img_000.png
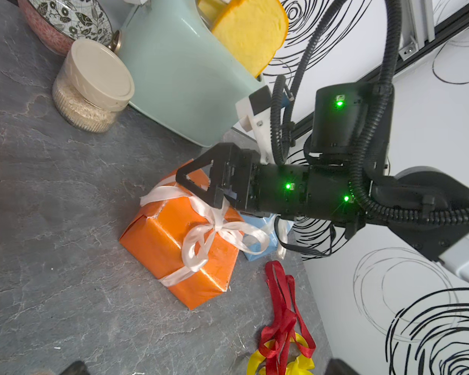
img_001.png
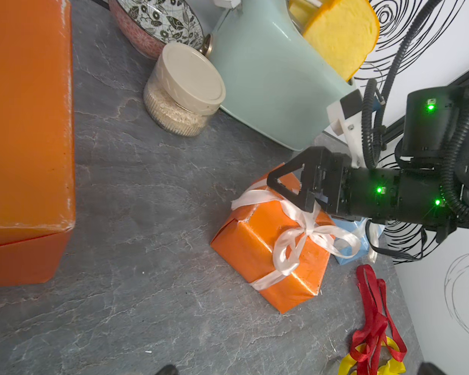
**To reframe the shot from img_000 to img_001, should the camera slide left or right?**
left

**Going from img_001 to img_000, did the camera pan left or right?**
right

